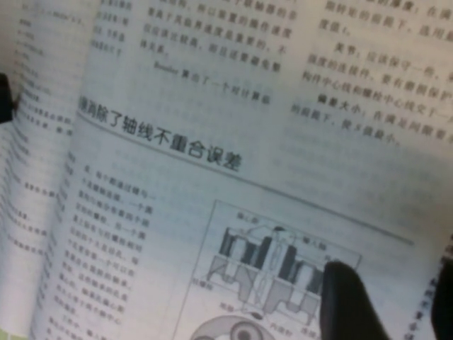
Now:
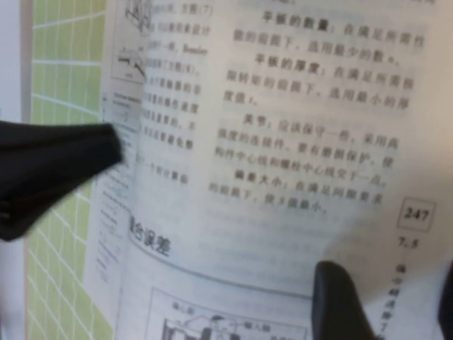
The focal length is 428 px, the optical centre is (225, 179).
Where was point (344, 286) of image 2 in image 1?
on the gripper
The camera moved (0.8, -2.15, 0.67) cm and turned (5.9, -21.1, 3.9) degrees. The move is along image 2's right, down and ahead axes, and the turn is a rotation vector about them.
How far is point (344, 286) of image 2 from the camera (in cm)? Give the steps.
In image 1: it moves with the camera, so can't triangulate
Depth: about 10.0 cm
